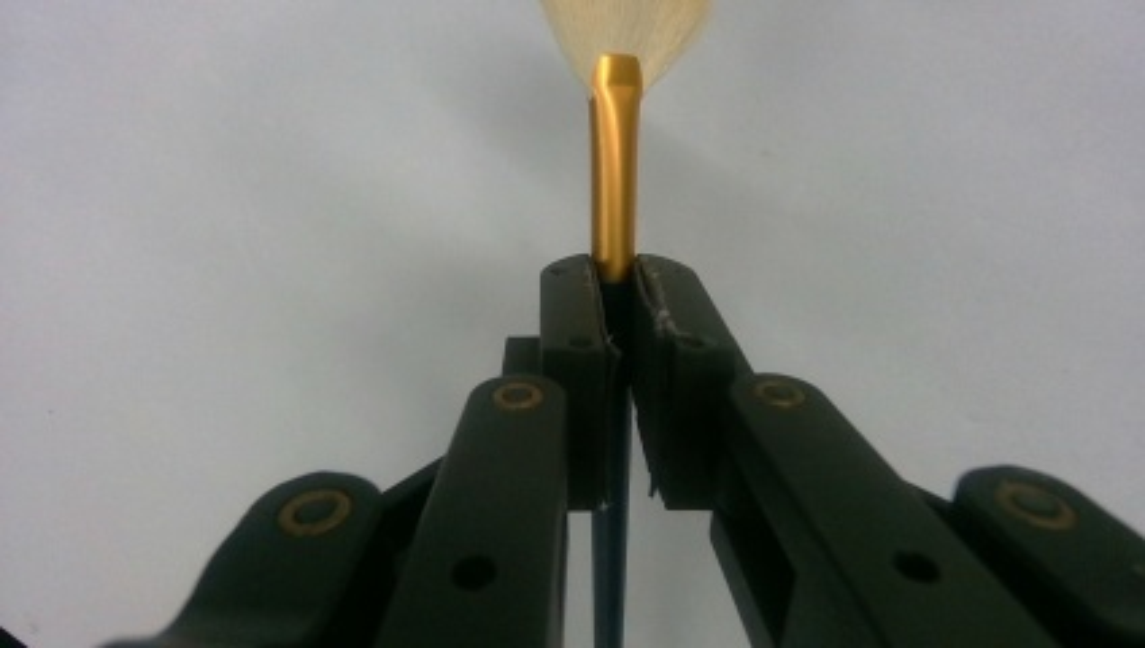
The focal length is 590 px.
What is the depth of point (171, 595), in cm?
17.0
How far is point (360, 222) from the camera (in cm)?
15.5
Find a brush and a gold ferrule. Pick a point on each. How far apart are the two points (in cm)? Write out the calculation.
Brush: pixel (622, 36), depth ≈ 9.0 cm
Gold ferrule: pixel (617, 79), depth ≈ 8.4 cm
Offset in the image plane ≈ 0.9 cm
Depth offset = 9.0 − 8.4 = 0.6 cm
Distance = √(offset in the image plane² + depth offset²) = √(0.9² + 0.6²) = 1.1 cm
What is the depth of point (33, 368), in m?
0.170
